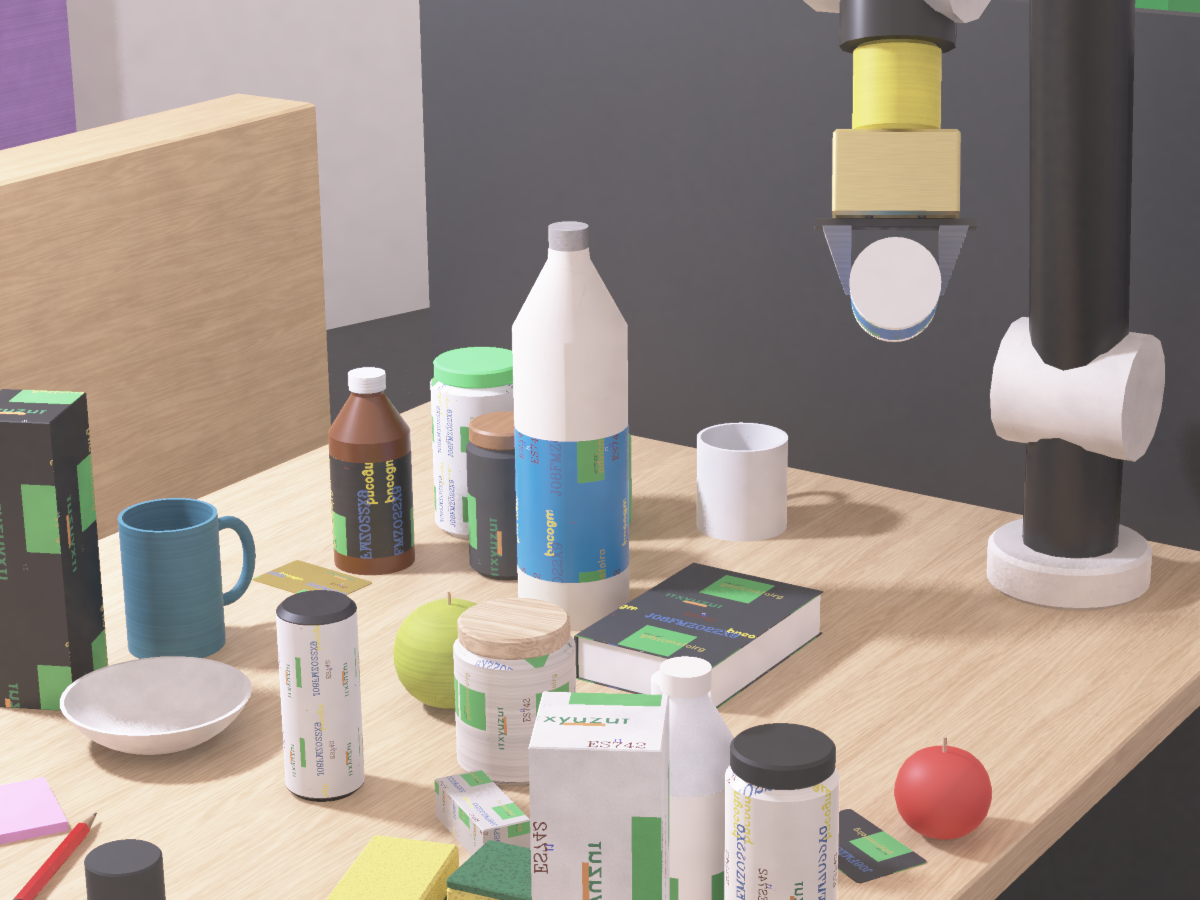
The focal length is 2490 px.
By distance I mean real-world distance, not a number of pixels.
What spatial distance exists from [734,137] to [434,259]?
1.245 feet

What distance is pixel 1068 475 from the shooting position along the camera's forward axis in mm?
1949

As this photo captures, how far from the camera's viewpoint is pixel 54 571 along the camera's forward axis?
176.5 cm

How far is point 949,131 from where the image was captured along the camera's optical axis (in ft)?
5.248

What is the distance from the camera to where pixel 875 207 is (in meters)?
1.603

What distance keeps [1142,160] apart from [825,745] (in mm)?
785

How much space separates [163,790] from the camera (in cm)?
167.9

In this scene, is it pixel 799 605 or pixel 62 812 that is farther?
pixel 799 605

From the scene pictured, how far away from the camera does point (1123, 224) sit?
1.880 m

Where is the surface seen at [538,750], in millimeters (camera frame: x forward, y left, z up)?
(1275, 31, -154)

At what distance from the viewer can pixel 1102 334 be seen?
1.906 metres

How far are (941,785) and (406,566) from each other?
0.625 m

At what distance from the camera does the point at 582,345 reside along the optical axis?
1.857 m

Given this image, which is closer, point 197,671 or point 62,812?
point 62,812

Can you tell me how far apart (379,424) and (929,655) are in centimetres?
48.1

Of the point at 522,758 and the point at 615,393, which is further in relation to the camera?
the point at 615,393

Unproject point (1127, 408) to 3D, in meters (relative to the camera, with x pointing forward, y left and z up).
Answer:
(1.907, -0.404, 0.032)
